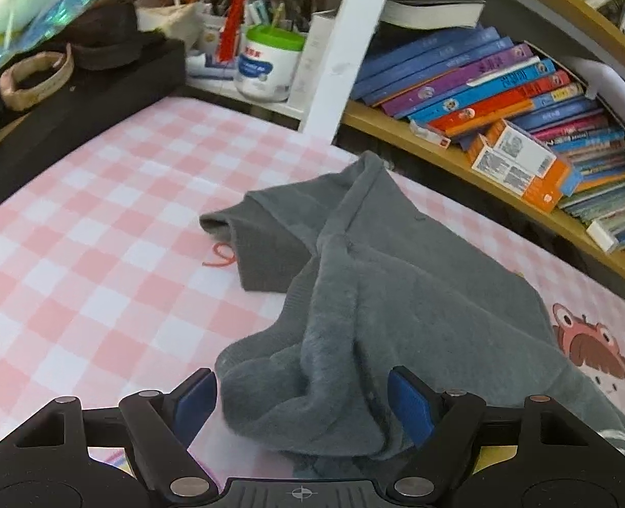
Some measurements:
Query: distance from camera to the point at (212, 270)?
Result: 25.9 centimetres
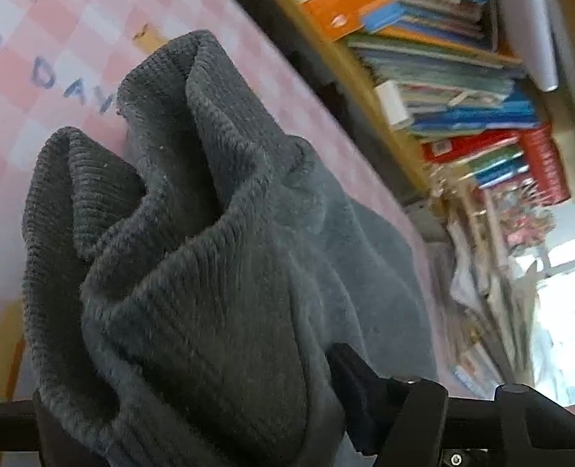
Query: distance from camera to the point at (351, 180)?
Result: 50.7 centimetres
